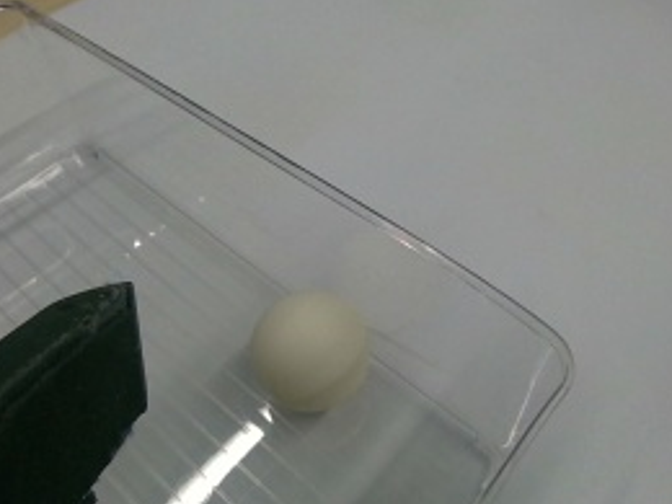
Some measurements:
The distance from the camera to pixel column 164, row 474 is 19.2 centimetres.
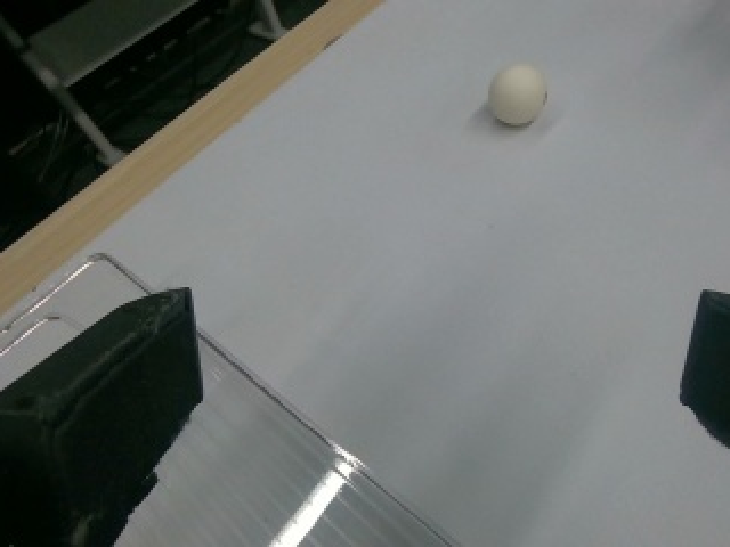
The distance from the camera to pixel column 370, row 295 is 29.7 centimetres.
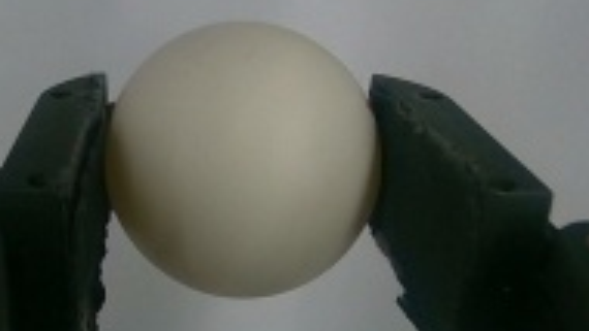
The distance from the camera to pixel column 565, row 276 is 6.6 centimetres.
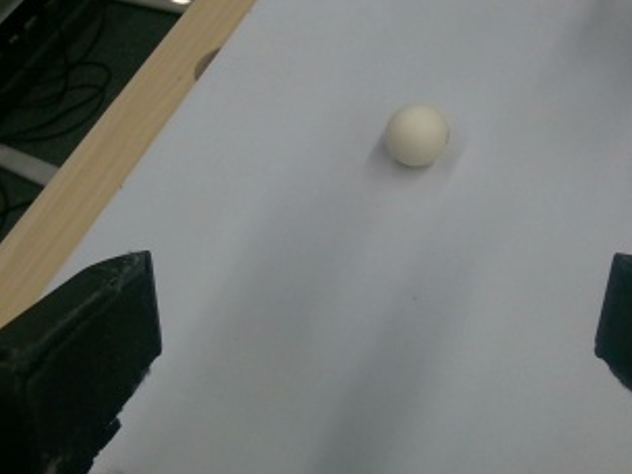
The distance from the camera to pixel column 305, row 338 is 27.1 centimetres.
